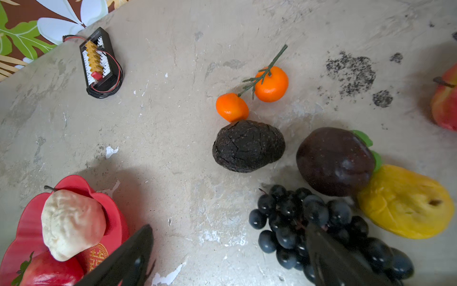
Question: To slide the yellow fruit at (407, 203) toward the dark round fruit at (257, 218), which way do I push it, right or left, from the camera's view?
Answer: left

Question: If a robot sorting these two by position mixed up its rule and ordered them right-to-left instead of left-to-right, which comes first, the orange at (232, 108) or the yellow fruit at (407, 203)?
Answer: the yellow fruit

